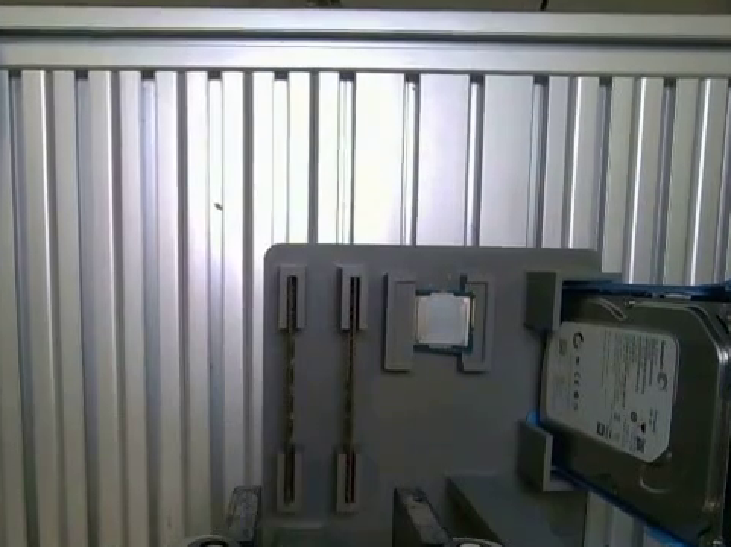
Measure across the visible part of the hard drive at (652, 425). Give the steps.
Real size ≈ 10.5 cm
Opposite edges: (646, 521), (662, 288)
Size in the image = √((662 - 646)² + (521 - 288)²) = 234 px
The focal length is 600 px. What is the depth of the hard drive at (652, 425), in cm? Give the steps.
Depth = focal length · real size / size in the image = 600 · 10.5 / 234 = 26.9 cm
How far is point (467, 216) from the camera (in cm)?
36.6
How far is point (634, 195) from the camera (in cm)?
36.6
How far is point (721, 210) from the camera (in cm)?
36.8
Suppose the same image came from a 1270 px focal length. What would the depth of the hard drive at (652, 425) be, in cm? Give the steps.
Depth = focal length · real size / size in the image = 1270 · 10.5 / 234 = 57.0 cm
